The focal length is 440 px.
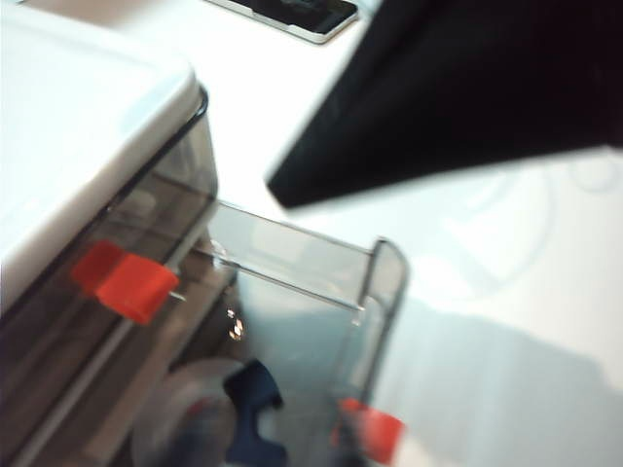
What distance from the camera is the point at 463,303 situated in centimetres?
27.1

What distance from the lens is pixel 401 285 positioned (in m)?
0.28

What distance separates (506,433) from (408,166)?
0.609 ft

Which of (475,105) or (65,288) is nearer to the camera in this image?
(475,105)

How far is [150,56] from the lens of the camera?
135 millimetres

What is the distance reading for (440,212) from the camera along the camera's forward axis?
0.31 m

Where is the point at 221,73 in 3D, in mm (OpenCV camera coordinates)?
(-89, -146, 402)

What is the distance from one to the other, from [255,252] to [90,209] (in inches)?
6.97

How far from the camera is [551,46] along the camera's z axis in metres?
0.09

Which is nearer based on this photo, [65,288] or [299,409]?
[65,288]

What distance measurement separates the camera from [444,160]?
0.10 m

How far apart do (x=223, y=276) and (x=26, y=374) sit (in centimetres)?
10.7

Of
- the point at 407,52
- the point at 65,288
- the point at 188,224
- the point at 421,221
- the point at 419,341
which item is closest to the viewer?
the point at 407,52

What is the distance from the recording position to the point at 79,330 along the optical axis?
0.13 metres

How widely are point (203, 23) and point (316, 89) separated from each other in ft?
0.51

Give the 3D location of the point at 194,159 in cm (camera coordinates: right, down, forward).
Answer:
(-4.3, -2.6, 15.1)

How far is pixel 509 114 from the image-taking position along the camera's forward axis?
0.331 ft
